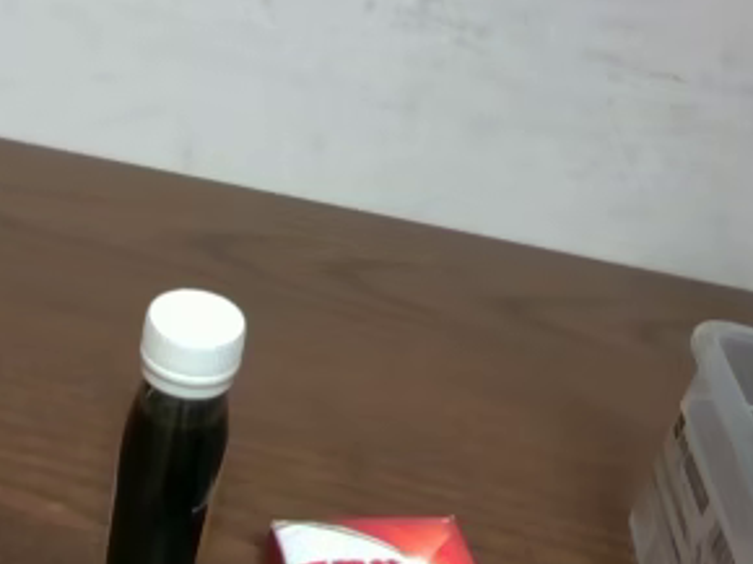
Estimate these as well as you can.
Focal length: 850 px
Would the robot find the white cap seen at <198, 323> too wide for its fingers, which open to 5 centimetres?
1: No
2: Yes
1
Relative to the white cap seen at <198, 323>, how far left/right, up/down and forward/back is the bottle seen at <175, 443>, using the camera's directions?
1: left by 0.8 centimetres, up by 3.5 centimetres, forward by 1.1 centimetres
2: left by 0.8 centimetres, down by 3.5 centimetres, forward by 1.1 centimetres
2
